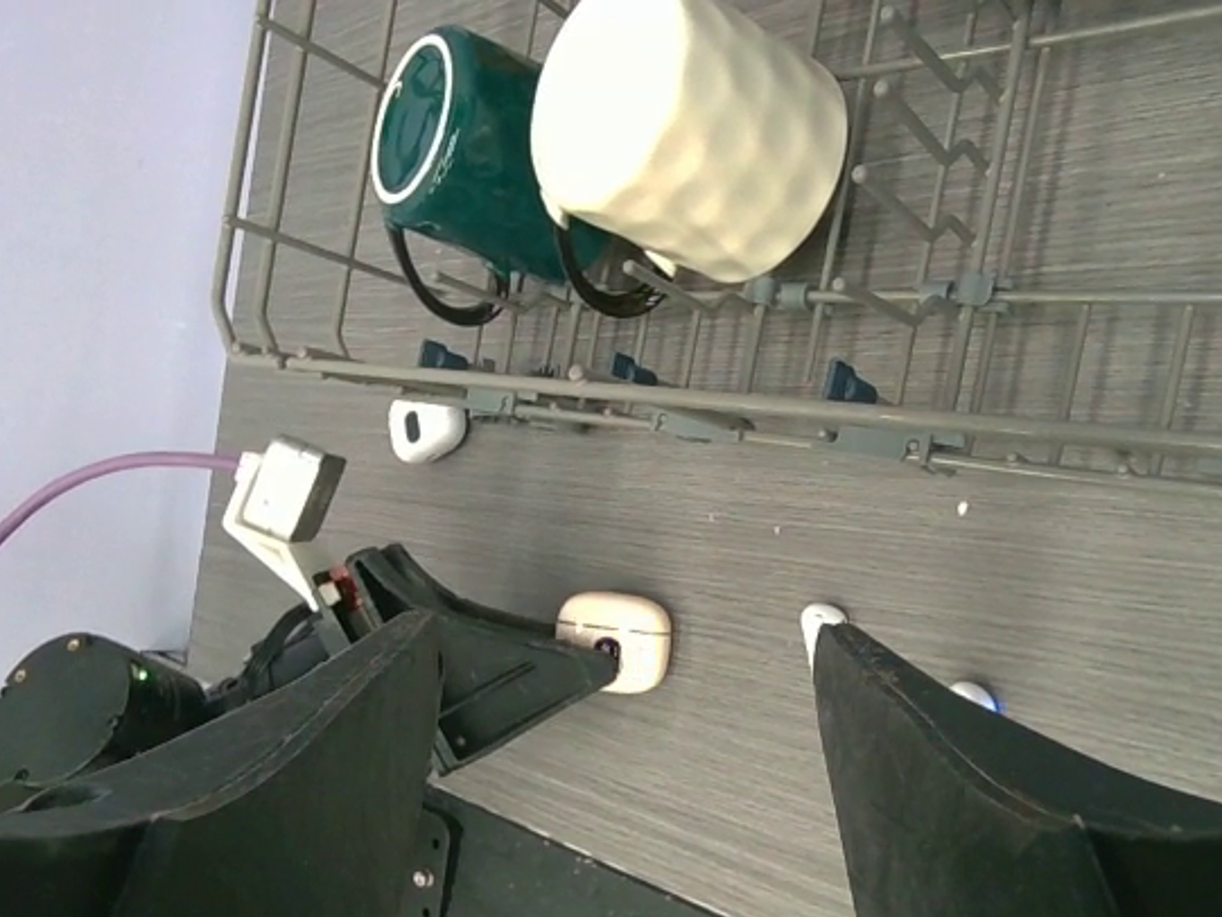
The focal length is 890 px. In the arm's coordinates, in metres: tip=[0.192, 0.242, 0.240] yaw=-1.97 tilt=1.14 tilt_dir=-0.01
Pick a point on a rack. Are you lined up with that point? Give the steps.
Rack: pixel (1046, 351)
Spot straight below the gripper: (1017, 655)
Offset right in the image ≈ 0.017 m
Offset up in the image ≈ 0.110 m
Image right, in the arm's axes = (cos(yaw), sin(yaw)) = (cos(-1.97), sin(-1.97)) = (-0.389, -0.921)
Image up, in the arm's axes = (-sin(yaw), cos(yaw)) = (0.921, -0.389)
Move = offset right × image right + offset up × image up = 0.017 × (-0.389, -0.921) + 0.110 × (0.921, -0.389) = (0.095, -0.058) m
Goal = tip + move = (0.192, 0.242) + (0.095, -0.058) = (0.287, 0.184) m
Length of the move = √(0.095² + (-0.058)²) = 0.111 m
Lined up (within 0.02 m)? 0.111 ≥ 0.02, so no
